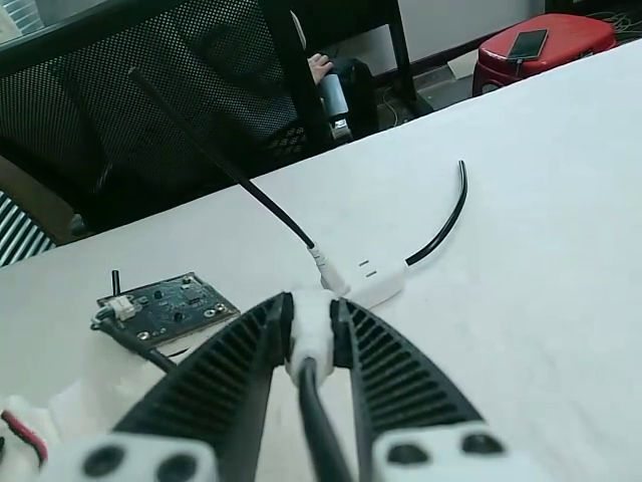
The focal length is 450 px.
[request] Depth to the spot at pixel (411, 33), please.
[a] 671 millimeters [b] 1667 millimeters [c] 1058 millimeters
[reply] [b] 1667 millimeters
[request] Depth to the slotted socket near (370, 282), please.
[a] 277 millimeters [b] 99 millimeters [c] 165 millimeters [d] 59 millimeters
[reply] [a] 277 millimeters
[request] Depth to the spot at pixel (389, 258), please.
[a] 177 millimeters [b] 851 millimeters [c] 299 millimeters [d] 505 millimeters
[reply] [c] 299 millimeters
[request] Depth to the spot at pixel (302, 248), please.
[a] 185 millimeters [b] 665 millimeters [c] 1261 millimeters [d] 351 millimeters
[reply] [d] 351 millimeters
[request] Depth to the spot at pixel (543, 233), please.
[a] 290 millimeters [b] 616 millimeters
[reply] [a] 290 millimeters
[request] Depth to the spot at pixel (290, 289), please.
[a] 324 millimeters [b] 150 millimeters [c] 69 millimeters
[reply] [a] 324 millimeters
